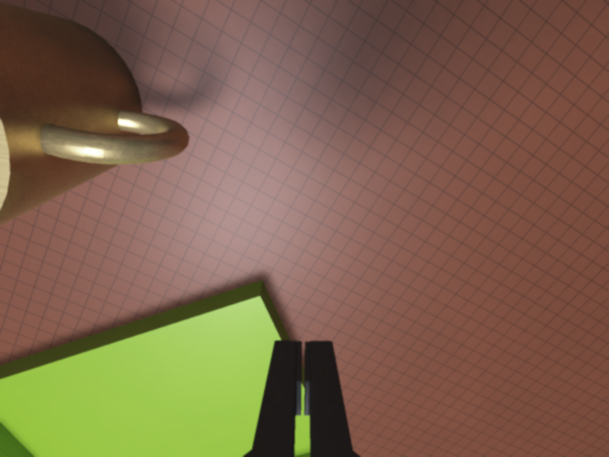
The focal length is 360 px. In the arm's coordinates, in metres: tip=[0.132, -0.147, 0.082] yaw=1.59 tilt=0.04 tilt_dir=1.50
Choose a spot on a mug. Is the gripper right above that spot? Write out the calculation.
Mug: at (72, 95)
Spot straight below the gripper: (297, 212)
Error right in the picture ≈ -0.083 m
Error up in the picture ≈ 0.069 m
Picture right, in the arm's axes = (cos(yaw), sin(yaw)) = (cos(1.59), sin(1.59)) = (-0.019, 1.000)
Picture up, in the arm's axes = (-sin(yaw), cos(yaw)) = (-1.000, -0.019)
Move = error right × picture right + error up × picture up = -0.083 × (-0.019, 1.000) + 0.069 × (-1.000, -0.019) = (-0.067, -0.084) m
New position = tip + move = (0.132, -0.147) + (-0.067, -0.084) = (0.065, -0.231) m
Distance to move = √((-0.067)² + (-0.084)²) = 0.107 m
Lined up (within 0.02 m)? 0.107 ≥ 0.02, so no
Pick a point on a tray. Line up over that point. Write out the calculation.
Tray: at (150, 386)
Spot straight below the gripper: (297, 212)
Error right in the picture ≈ -0.107 m
Error up in the picture ≈ -0.133 m
Picture right, in the arm's axes = (cos(yaw), sin(yaw)) = (cos(1.59), sin(1.59)) = (-0.019, 1.000)
Picture up, in the arm's axes = (-sin(yaw), cos(yaw)) = (-1.000, -0.019)
Move = error right × picture right + error up × picture up = -0.107 × (-0.019, 1.000) + (-0.133) × (-1.000, -0.019) = (0.135, -0.104) m
New position = tip + move = (0.132, -0.147) + (0.135, -0.104) = (0.267, -0.251) m
Distance to move = √(0.135² + (-0.104)²) = 0.170 m
Lined up already (within 0.02 m)? 0.170 ≥ 0.02, so no
